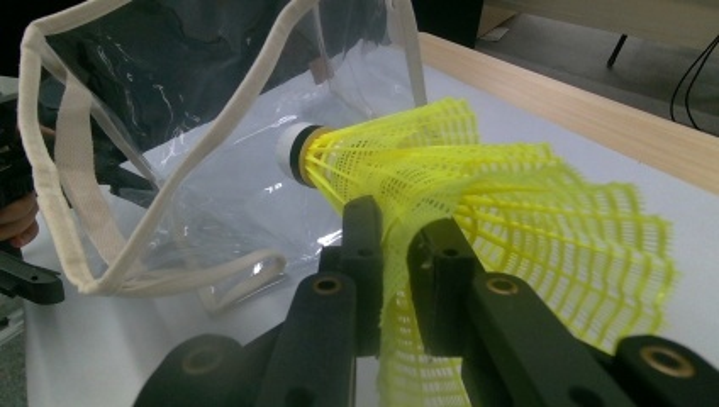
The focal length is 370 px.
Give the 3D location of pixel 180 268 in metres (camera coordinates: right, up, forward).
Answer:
(-0.103, -0.037, 0.212)

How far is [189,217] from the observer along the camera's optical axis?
1.169ft

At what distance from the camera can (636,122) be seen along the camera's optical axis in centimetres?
38.1

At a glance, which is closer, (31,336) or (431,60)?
(31,336)

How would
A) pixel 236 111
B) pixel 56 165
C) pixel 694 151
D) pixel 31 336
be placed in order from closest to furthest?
pixel 236 111, pixel 56 165, pixel 31 336, pixel 694 151

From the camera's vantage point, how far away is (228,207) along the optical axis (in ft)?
1.182

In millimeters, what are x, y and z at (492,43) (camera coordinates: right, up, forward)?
(684, 818, 1859)

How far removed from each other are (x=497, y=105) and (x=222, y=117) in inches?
12.73

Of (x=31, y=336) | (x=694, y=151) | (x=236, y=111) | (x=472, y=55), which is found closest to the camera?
(x=236, y=111)

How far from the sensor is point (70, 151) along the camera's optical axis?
24.4 centimetres

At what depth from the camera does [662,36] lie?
1.191 metres

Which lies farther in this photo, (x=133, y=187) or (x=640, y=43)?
(x=640, y=43)

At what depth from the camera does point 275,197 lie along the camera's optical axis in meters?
0.361

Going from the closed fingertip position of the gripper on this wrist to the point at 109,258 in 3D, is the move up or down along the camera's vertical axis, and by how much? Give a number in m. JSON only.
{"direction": "down", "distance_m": 0.023}

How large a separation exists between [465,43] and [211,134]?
1345mm

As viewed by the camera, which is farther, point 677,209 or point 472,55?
point 472,55

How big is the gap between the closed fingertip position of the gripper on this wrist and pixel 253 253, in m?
0.166

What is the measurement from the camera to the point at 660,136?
36.4 centimetres

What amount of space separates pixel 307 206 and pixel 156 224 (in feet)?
0.607

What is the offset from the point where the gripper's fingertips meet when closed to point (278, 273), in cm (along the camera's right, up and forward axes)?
(-7.2, -4.7, 18.0)

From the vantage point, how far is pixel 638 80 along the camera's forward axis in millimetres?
1483

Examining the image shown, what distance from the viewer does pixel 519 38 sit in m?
1.845

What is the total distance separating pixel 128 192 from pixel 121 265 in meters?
0.144

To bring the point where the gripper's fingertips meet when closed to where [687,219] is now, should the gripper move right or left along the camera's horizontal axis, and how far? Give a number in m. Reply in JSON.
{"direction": "right", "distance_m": 0.240}

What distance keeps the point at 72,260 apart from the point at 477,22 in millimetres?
1399

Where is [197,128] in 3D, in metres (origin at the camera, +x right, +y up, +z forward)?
(-0.193, 0.092, 0.442)
